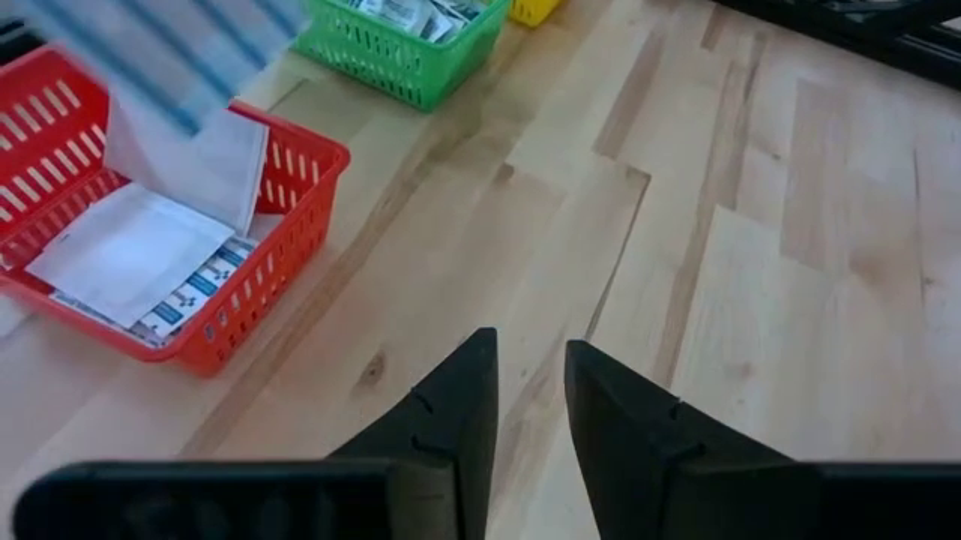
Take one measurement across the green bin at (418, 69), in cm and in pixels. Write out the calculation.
Physical span ≈ 12.4 cm
Opposite edges: (304, 55), (488, 55)
Span in pixels = 488 - 304 = 184 px
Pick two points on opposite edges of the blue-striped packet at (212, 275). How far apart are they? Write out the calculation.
Physical span ≈ 5.5 cm
Opposite edges: (152, 331), (250, 242)
Span in pixels = sqrt((250 - 152)^2 + (331 - 242)^2) = 132 px
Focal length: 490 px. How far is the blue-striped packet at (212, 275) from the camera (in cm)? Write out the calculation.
Distance = focal length * physical span / span in pixels = 490 * 5.5 / 132 = 20.4 cm
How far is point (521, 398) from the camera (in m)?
0.22
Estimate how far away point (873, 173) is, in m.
0.35
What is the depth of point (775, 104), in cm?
38.5
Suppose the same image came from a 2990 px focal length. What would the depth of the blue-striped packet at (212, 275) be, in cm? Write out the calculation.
Distance = focal length * physical span / span in pixels = 2990 * 5.5 / 132 = 124.6 cm
